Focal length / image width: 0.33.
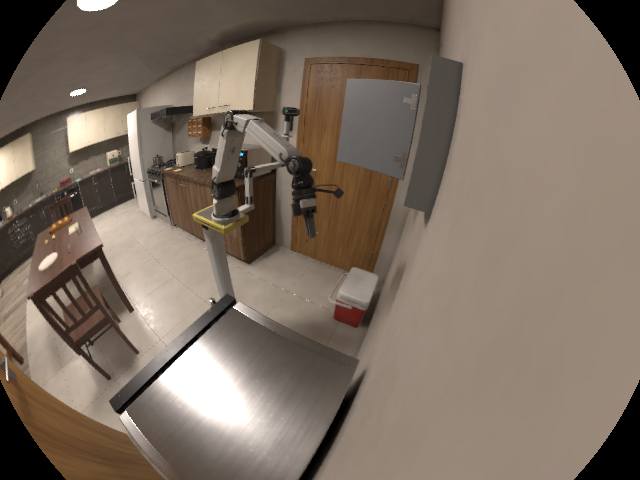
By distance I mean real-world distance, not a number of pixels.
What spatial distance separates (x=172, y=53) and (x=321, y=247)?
317.2 cm

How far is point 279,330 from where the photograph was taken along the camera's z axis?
2.004ft

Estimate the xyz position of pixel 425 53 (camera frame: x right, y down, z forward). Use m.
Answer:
(0.812, -1.435, 1.017)

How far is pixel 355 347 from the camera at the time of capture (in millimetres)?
1477

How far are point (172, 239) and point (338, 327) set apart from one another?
2.41m

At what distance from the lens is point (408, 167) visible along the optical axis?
153.6cm

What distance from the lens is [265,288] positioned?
1.93 metres

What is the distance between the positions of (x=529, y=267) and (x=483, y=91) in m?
0.23

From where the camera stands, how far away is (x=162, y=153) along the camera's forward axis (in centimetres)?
256.0

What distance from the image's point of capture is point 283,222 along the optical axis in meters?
2.37

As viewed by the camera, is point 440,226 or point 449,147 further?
point 449,147

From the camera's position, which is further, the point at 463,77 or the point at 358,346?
the point at 358,346

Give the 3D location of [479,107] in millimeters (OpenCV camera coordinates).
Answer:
(198, -165, 171)

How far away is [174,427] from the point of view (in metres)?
0.28

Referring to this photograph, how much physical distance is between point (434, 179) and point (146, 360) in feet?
6.54

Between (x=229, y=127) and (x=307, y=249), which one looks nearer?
(x=229, y=127)

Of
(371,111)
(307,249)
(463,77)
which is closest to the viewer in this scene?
(463,77)

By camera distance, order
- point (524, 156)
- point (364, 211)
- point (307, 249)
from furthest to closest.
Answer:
1. point (307, 249)
2. point (364, 211)
3. point (524, 156)

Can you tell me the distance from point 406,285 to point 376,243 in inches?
59.82

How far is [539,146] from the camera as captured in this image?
0.201ft

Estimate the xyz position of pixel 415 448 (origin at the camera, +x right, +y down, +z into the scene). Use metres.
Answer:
(0.062, 0.136, 0.078)

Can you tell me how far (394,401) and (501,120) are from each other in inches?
11.67

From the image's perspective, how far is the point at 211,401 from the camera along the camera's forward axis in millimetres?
375
